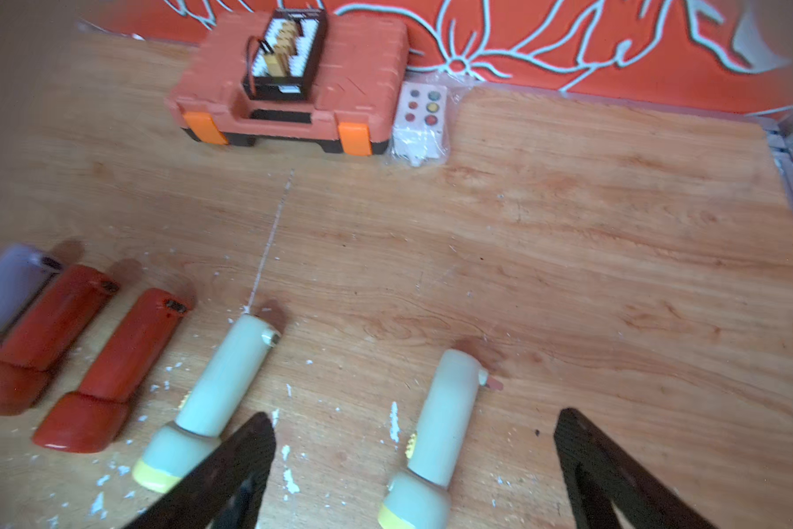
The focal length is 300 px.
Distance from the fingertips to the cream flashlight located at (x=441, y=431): fourteen centimetres.
